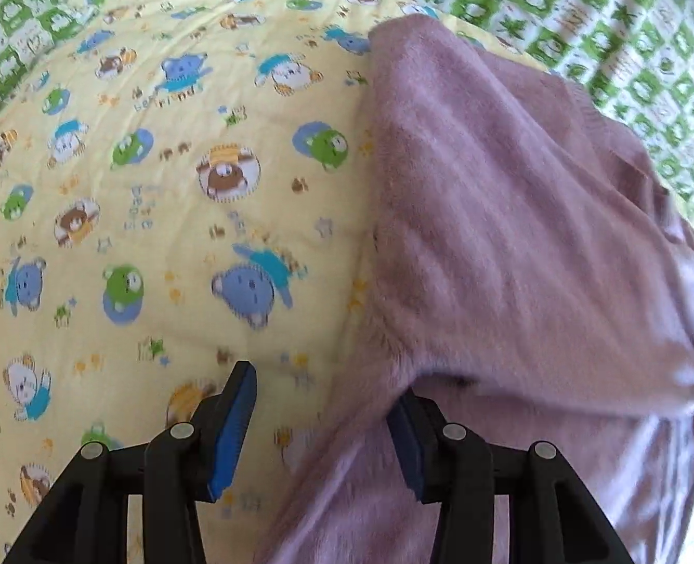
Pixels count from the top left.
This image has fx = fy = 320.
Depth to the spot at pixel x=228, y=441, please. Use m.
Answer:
roughly 0.073 m
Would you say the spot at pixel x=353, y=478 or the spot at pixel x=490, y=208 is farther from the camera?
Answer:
the spot at pixel x=490, y=208
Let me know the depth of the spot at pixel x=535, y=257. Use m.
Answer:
roughly 0.130 m
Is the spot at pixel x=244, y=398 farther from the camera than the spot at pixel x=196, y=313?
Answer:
nope
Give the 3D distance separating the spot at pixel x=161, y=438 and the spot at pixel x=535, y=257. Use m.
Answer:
roughly 0.157 m
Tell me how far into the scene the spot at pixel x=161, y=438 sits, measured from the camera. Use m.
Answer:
roughly 0.062 m
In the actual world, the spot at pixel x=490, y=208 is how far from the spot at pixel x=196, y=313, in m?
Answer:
roughly 0.135 m
